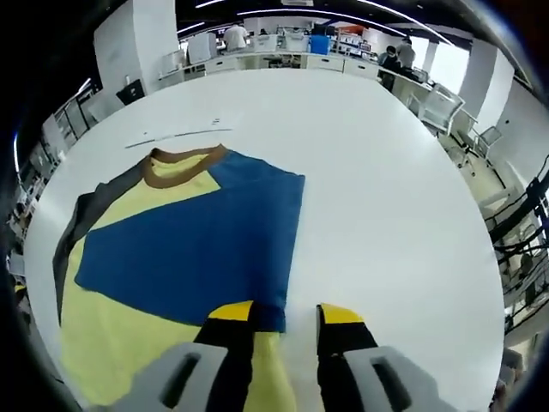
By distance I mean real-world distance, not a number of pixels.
Euclidean pixel (298,188)–pixel (262,342) = 14 cm
pixel (246,202) depth value = 17 cm
range to pixel (362,314) = 12 cm
pixel (301,236) distance from lens = 16 cm
sensor-to-pixel (415,158) distance = 23 cm
pixel (177,256) camera distance = 14 cm
farther object (pixel (298,188) | pixel (262,342)) = pixel (298,188)
Distance (pixel (246,202), pixel (415,158)) = 28 cm
